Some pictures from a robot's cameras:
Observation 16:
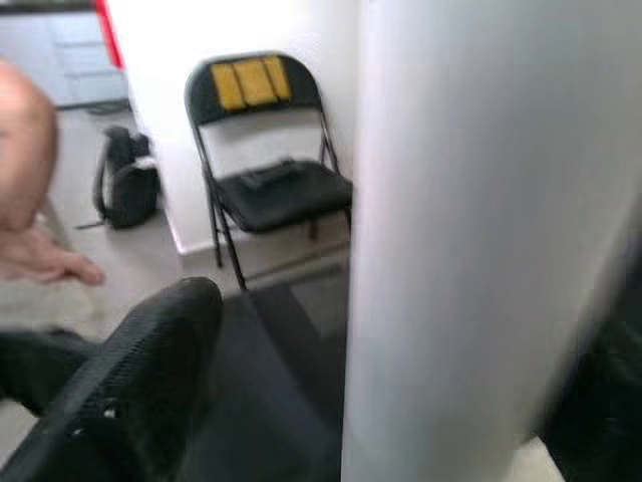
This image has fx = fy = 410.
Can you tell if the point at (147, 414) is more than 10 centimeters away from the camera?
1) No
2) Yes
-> 1) No
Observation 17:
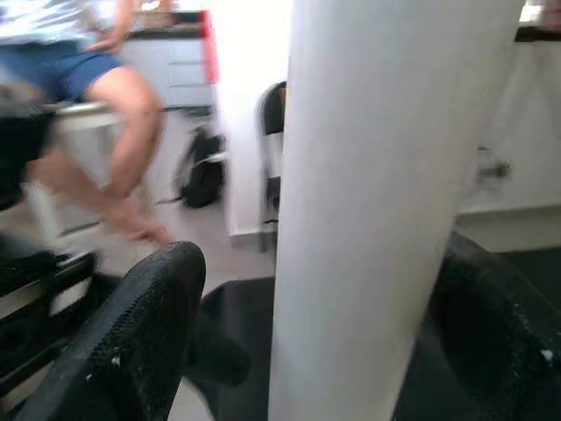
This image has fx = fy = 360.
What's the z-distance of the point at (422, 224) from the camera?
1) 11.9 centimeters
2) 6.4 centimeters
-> 2) 6.4 centimeters
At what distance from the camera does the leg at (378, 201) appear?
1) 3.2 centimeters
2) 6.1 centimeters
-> 2) 6.1 centimeters
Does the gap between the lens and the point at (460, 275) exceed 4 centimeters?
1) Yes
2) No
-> 1) Yes
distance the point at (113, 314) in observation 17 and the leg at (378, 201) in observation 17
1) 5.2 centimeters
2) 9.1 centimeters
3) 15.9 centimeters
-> 1) 5.2 centimeters
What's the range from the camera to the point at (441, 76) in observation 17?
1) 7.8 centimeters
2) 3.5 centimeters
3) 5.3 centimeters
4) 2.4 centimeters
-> 3) 5.3 centimeters
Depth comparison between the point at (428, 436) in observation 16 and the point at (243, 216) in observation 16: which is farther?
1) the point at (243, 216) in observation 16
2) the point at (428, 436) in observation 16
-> 1) the point at (243, 216) in observation 16
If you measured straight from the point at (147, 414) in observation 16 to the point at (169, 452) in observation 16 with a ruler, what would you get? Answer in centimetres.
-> 1.1 centimeters.
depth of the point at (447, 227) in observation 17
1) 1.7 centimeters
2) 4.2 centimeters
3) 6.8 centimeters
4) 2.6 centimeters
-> 3) 6.8 centimeters
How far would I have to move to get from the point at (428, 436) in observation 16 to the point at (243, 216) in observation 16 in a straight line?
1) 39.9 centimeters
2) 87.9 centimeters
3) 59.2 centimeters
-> 2) 87.9 centimeters
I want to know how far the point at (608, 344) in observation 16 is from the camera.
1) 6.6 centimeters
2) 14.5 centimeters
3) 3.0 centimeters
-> 1) 6.6 centimeters
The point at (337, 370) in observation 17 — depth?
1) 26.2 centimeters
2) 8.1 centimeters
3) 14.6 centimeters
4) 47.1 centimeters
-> 2) 8.1 centimeters
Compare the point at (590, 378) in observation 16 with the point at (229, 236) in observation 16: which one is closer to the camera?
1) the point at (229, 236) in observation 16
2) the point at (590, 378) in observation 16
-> 2) the point at (590, 378) in observation 16
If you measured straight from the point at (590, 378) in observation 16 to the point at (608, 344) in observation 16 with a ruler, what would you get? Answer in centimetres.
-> 0.6 centimeters.
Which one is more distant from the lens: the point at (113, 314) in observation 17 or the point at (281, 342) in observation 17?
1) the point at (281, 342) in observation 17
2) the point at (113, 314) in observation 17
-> 1) the point at (281, 342) in observation 17
